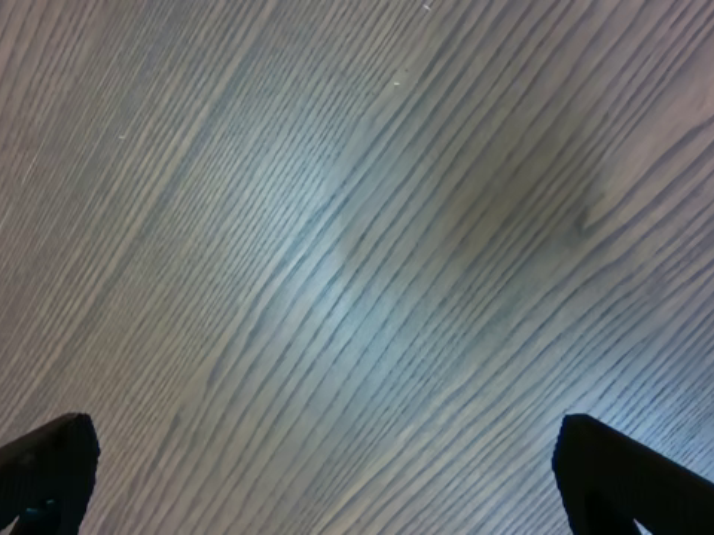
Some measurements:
Question: Work out how far pixel 122,290 is from pixel 76,456. Use millimetres.
Answer: 238

Question: Camera distance of pixel 540,513, in millimetres?
Answer: 294

Question: Give the depth of pixel 76,456 relative to the camera. Use millimetres.
Answer: 85

Question: Please tell me the depth of pixel 421,58 as seen from the camera. Use millimetres.
Answer: 261

Question: Pixel 122,290 — depth, in millimetres?
Answer: 300

Question: How far away does pixel 528,238 sit from the point where this was shot, in millimetres?
Answer: 270

Question: Distance from camera to pixel 265,45: does it exceed 100mm? (Y/N)
Answer: Y

Question: From this vantage point, how far off is pixel 165,66, in millimetres?
Answer: 275

